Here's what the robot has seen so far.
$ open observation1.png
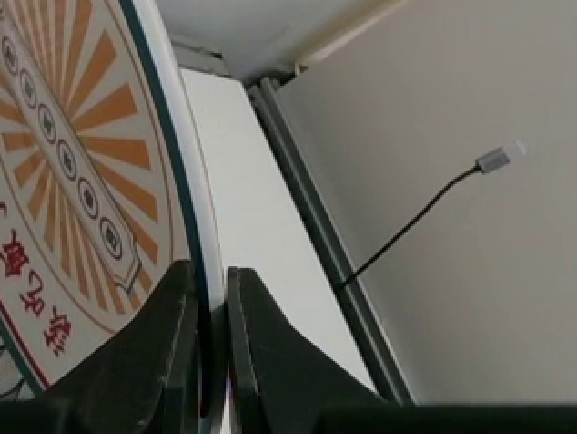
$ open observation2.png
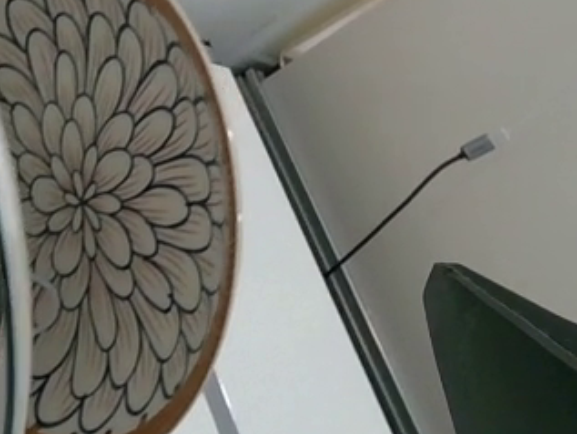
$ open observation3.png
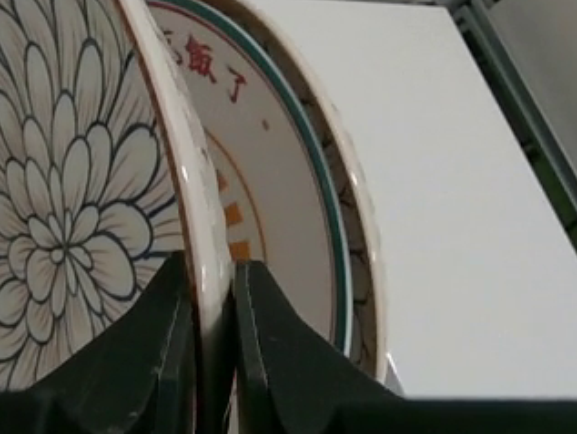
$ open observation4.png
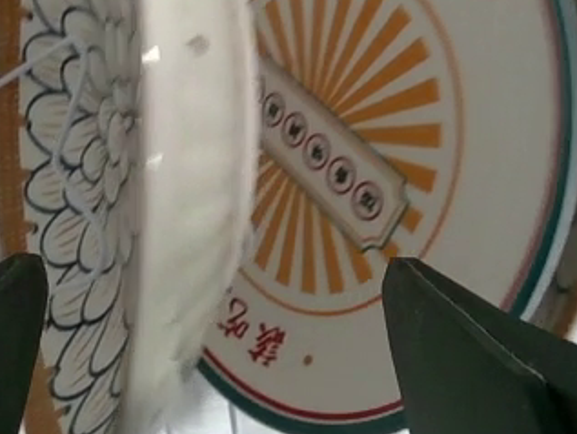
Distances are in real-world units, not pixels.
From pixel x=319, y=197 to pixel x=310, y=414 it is 71mm.
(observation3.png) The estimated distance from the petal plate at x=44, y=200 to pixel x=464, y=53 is 594mm.
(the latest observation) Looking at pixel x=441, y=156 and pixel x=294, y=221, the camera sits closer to pixel x=441, y=156.
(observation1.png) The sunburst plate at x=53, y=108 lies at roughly 185mm from the camera.
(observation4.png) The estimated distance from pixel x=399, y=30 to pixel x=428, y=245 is 64mm.
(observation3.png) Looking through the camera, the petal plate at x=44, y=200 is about 190mm away.
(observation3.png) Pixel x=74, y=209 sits 182mm from the camera.
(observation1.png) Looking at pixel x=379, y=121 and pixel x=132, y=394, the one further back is pixel x=379, y=121.
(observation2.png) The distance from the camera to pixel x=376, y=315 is 926mm.
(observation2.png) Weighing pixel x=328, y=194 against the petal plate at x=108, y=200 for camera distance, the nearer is the petal plate at x=108, y=200.
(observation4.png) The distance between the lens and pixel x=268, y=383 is 250mm.
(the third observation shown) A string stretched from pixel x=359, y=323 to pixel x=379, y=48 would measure 463mm.
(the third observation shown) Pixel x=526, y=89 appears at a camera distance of 902mm.
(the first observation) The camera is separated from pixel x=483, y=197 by 879mm.
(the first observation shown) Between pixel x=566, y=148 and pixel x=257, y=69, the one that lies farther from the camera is pixel x=257, y=69.
